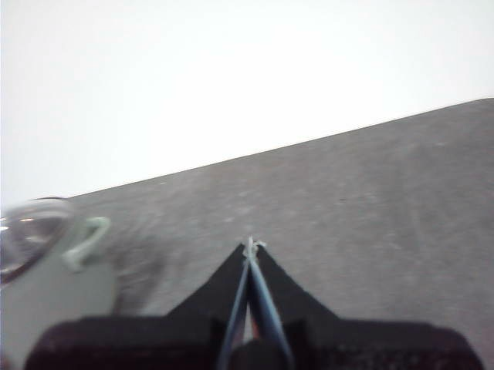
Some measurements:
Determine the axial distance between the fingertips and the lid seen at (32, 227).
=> 0.280 metres
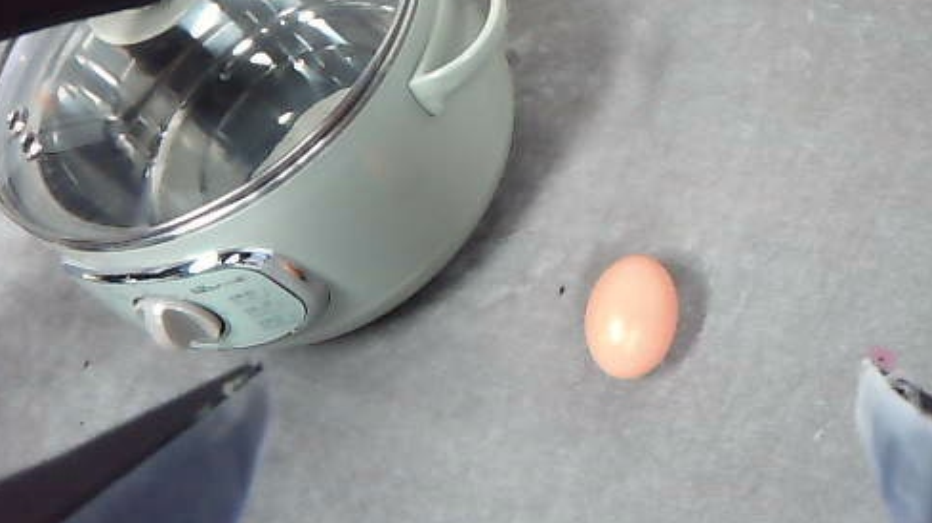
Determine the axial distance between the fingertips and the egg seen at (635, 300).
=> 0.232 metres
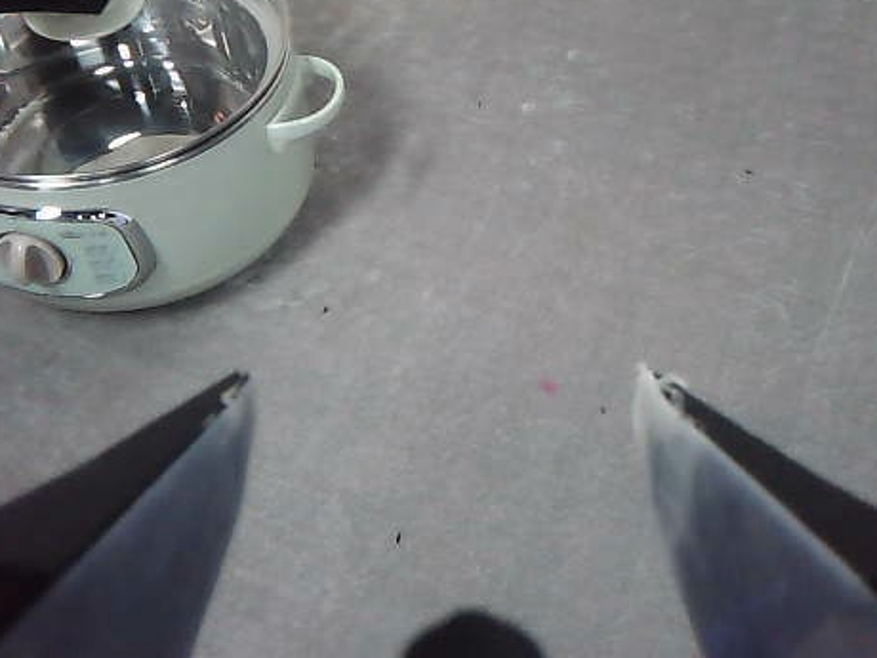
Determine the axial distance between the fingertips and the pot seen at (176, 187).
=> 0.344 metres
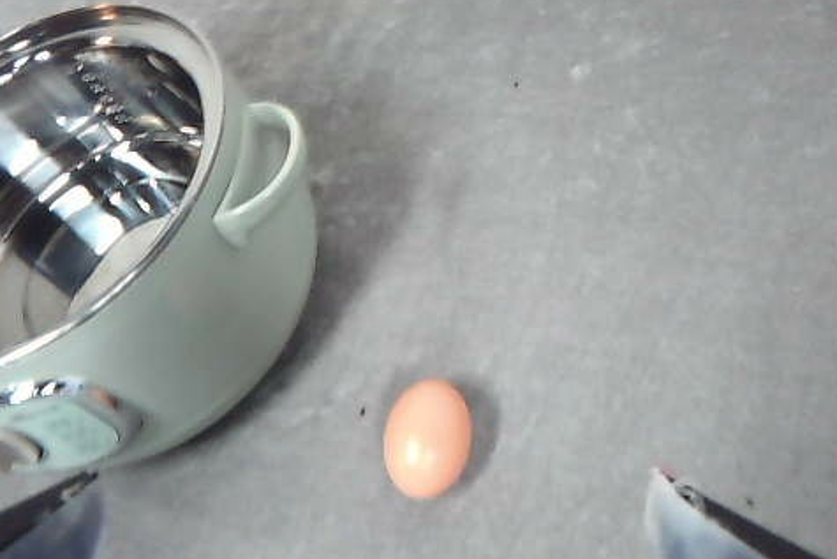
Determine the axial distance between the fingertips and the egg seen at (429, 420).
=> 0.223 metres
